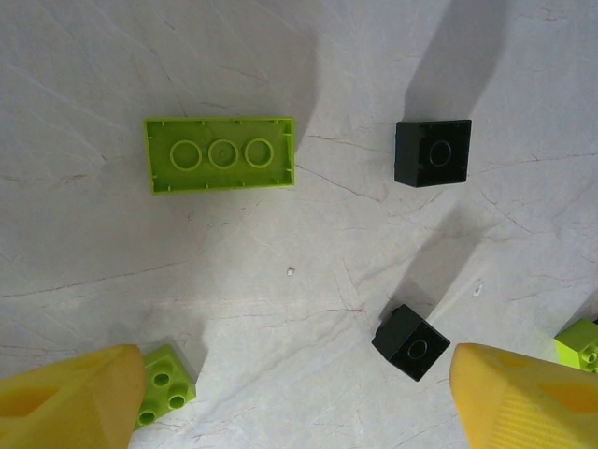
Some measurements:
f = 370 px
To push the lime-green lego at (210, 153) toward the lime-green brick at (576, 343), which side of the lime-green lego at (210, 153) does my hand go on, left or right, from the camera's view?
left
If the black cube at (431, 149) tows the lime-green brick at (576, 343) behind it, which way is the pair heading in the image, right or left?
left
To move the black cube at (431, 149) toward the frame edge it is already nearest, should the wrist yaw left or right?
left
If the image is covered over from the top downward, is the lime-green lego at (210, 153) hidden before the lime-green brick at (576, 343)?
yes
